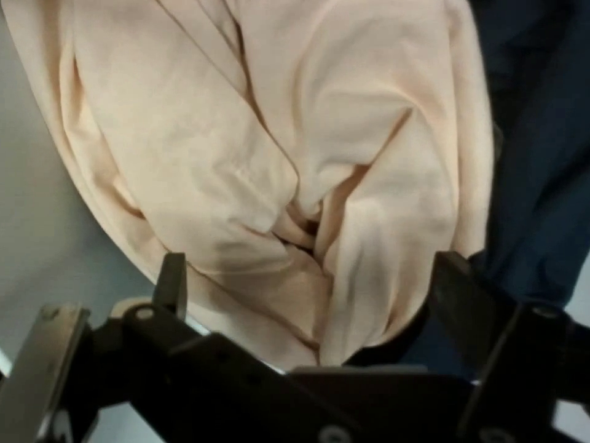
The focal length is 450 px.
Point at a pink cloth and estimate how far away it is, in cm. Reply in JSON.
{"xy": [219, 154], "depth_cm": 17.6}
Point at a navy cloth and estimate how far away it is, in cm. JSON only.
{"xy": [550, 184], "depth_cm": 17.8}
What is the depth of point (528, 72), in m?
0.169
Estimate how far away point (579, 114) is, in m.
0.161
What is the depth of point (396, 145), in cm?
16.6
